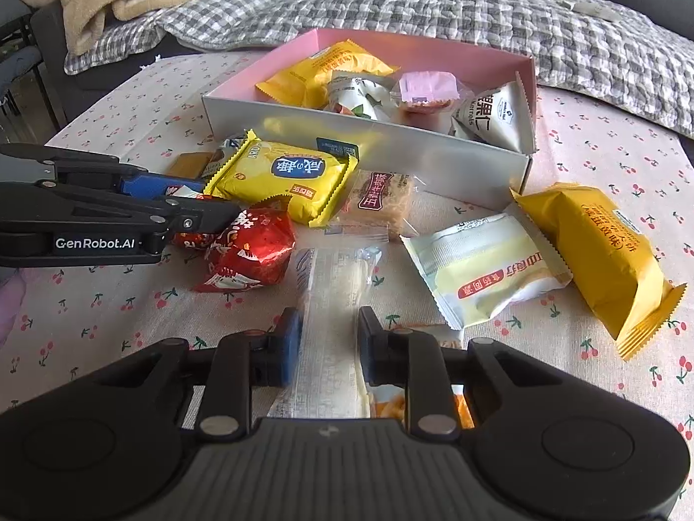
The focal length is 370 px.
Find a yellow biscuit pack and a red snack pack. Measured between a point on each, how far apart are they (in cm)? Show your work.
Yellow biscuit pack: at (281, 182), depth: about 22.4 cm
Red snack pack: at (251, 252), depth: about 18.0 cm
Offset in the image plane: about 4.1 cm
Depth offset = 22.4 - 18.0 = 4.4 cm
Straight-line distance = sqrt(offset in the image plane^2 + depth offset^2) = sqrt(4.1^2 + 4.4^2) = 6.0 cm
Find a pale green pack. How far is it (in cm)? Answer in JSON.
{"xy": [484, 266], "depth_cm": 17.8}
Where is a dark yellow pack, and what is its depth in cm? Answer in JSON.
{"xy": [599, 257], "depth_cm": 14.8}
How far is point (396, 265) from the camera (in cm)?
19.9
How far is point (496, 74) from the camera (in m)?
0.327
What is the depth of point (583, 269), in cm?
15.9
